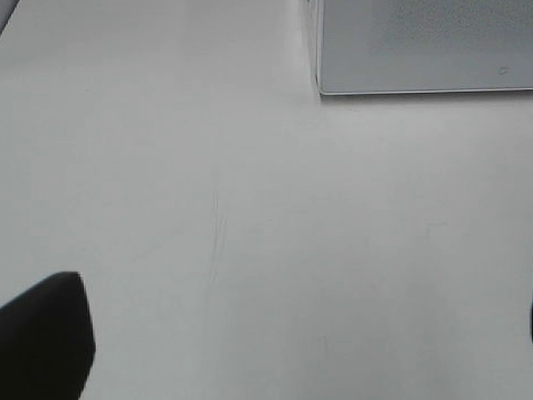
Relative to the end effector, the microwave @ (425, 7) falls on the right.
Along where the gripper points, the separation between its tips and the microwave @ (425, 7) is 15.1in.
